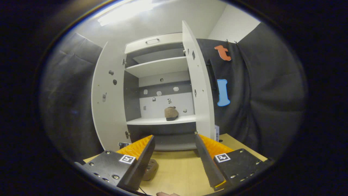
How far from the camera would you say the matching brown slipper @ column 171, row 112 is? 51.3 cm.
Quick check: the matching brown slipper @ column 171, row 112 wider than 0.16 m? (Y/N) N.
